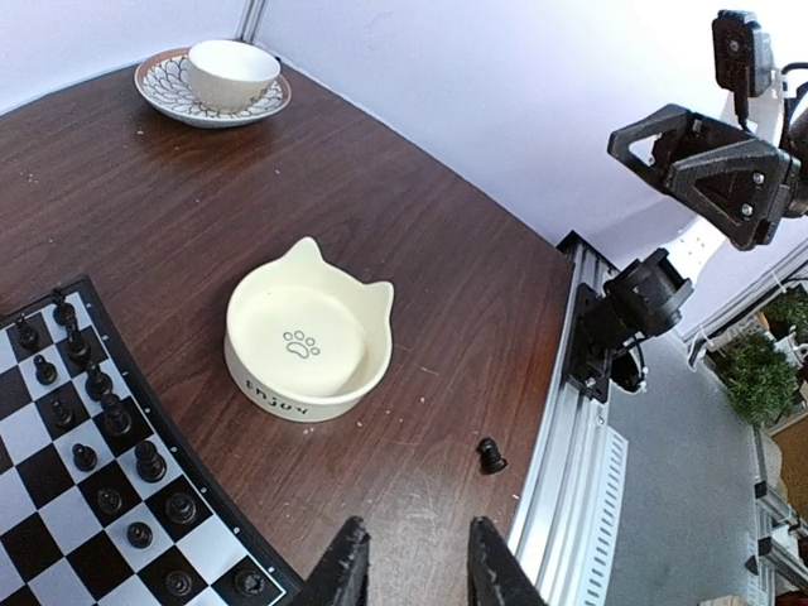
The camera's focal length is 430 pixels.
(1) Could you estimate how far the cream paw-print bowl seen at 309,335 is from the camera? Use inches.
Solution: ~13.1 in
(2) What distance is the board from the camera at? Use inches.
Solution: ~6.5 in
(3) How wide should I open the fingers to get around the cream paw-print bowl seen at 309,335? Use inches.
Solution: ~4.9 in
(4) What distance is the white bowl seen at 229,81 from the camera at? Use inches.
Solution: ~15.2 in
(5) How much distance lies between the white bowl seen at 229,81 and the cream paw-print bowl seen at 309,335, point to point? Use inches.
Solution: ~11.9 in
